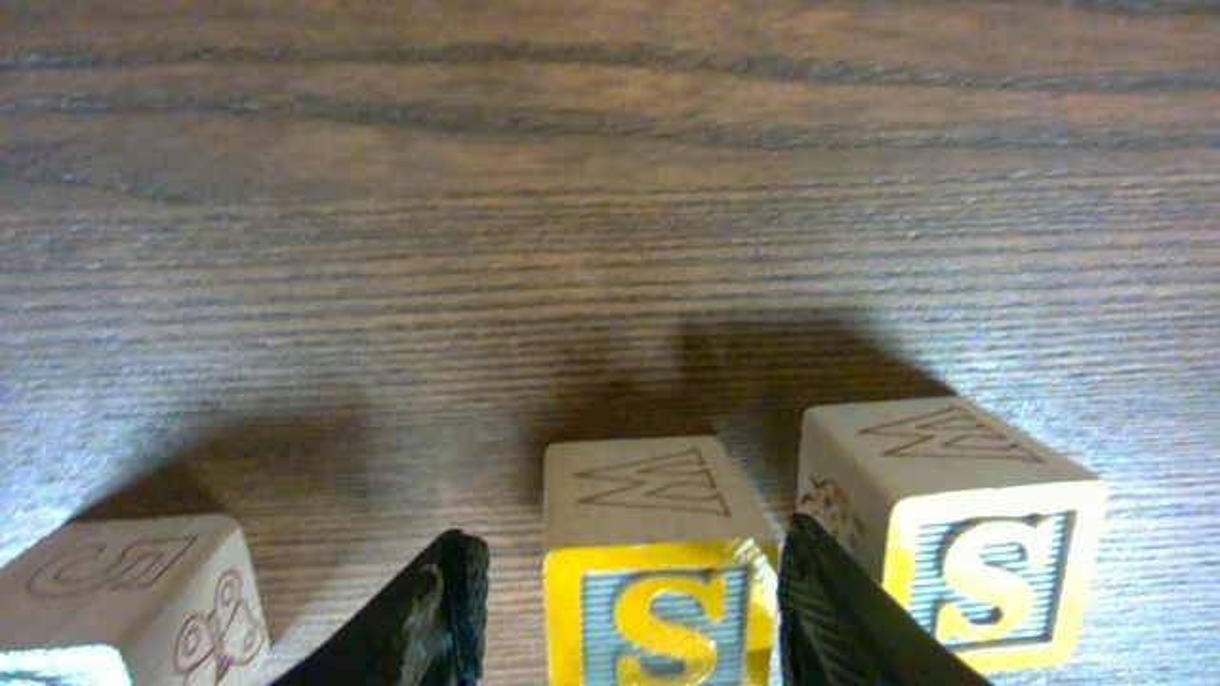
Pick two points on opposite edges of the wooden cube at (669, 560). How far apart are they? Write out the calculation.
Actual span ≈ 3.0 cm
Endpoints: (546, 562), (777, 559)
Apparent span = √((777 - 546)² + (562 - 559)²) = 231 px
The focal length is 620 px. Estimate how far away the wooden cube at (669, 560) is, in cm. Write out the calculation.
Distance = focal length × actual span / apparent span = 620 × 3.0 / 231 = 8.1 cm
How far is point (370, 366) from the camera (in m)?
0.10
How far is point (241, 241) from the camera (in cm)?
9.4
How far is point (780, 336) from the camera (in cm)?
10.5
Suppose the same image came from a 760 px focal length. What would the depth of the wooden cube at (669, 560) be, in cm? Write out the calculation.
Distance = focal length × actual span / apparent span = 760 × 3.0 / 231 = 9.9 cm
